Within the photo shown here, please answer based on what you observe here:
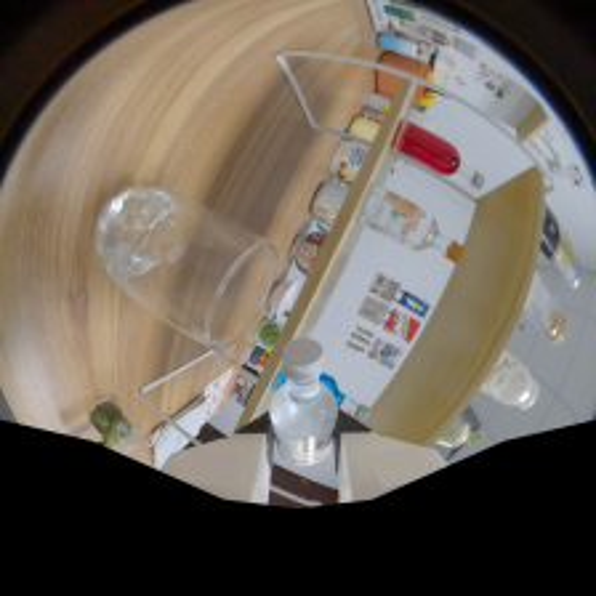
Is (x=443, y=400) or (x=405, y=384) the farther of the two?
(x=405, y=384)

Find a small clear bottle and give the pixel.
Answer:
[301,416]

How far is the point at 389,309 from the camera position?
6.216 feet

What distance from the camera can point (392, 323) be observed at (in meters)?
1.902

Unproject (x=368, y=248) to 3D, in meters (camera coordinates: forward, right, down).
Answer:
(1.870, 0.593, -0.430)

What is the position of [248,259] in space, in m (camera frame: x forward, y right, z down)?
(0.137, -0.030, -0.024)

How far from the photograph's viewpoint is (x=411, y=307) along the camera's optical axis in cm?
184.2

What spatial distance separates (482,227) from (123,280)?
38.8 centimetres

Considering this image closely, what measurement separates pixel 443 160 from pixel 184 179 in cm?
24.1

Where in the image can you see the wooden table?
[160, 121]

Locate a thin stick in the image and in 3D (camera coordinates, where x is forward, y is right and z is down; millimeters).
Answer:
[163,379], at (299, -206, 122)

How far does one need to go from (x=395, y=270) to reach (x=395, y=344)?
656 mm

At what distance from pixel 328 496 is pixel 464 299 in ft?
10.476

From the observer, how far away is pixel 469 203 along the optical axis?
1404mm

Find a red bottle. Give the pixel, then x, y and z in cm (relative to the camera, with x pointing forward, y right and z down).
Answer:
(429, 147), at (14.7, 11.7, -13.6)

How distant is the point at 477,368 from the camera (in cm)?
15.2

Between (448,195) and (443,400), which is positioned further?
(448,195)

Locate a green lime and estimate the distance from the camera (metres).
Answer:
(270, 333), 0.653 metres

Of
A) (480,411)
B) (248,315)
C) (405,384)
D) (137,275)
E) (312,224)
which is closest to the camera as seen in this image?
(137,275)

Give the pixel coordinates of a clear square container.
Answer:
[325,86]

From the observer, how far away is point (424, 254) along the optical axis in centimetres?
175.2

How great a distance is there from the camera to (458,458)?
1.317 meters

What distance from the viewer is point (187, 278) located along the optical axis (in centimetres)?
8.9
